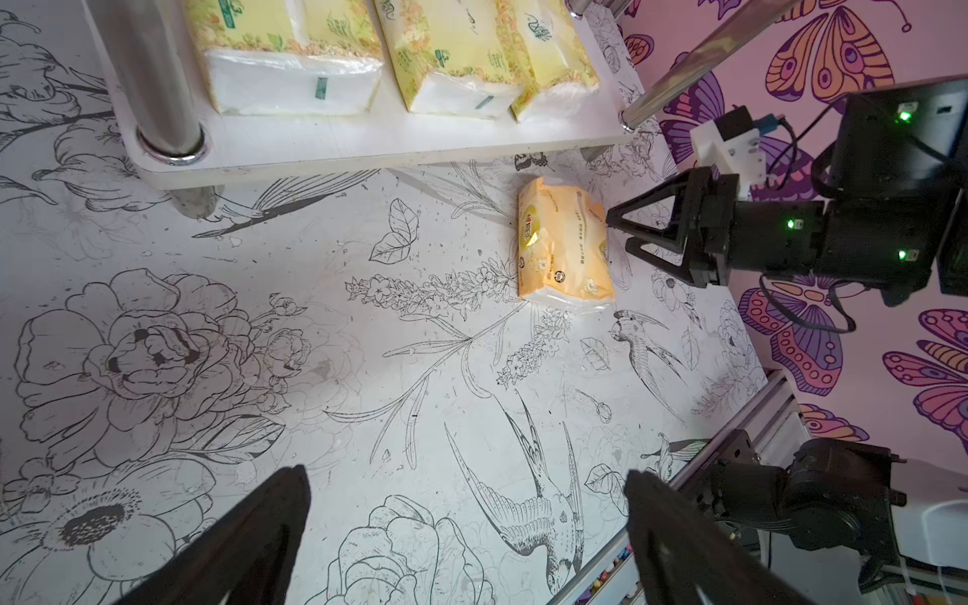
- What forward advance puts the fingertips level with the loose pack? Answer in cm. No need to be exact.
- It's 26 centimetres.
- My fingers vs the loose pack: how far apart, left to right? Answer in cm. No need to be exact.
- Approximately 9 centimetres right.
